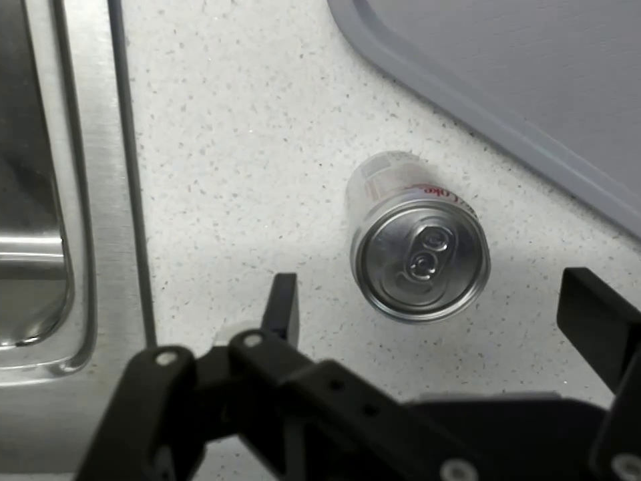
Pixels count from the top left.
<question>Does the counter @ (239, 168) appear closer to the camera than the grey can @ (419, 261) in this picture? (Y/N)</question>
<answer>N.</answer>
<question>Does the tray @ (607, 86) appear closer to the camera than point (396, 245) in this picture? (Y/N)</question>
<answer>N.</answer>
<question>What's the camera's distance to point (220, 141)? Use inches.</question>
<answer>11.1 inches.</answer>
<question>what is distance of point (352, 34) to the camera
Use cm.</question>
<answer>25.4 centimetres.</answer>
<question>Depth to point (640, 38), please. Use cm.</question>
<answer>26.2 centimetres.</answer>
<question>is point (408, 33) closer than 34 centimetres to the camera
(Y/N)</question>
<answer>Y.</answer>
